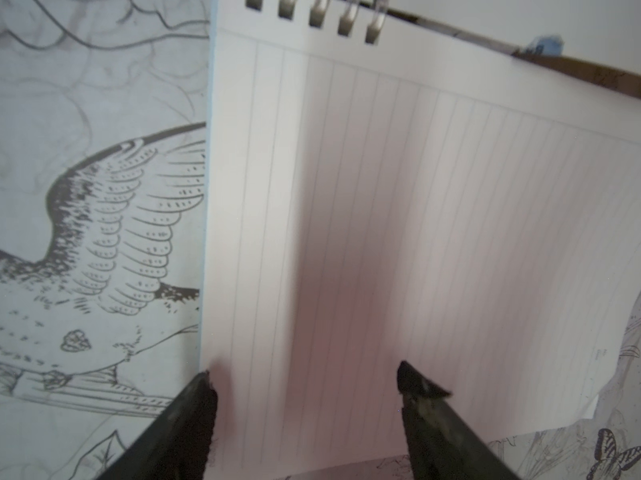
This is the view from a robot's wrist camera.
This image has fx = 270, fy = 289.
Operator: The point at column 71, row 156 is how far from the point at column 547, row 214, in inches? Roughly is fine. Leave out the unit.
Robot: 8
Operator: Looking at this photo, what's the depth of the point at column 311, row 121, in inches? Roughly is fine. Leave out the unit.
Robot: 4
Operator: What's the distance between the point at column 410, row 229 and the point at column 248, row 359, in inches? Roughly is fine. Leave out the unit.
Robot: 3
